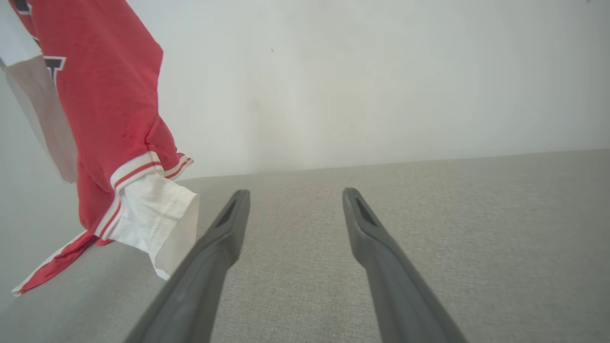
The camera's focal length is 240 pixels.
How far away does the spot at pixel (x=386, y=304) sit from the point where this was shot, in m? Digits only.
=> 0.065
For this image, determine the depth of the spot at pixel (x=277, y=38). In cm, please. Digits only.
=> 54.4
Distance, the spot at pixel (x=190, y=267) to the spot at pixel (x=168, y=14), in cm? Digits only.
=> 78.5
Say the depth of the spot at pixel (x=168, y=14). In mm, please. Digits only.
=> 597
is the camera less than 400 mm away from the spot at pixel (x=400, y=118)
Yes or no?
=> no
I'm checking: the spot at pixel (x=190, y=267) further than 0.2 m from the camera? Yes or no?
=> no
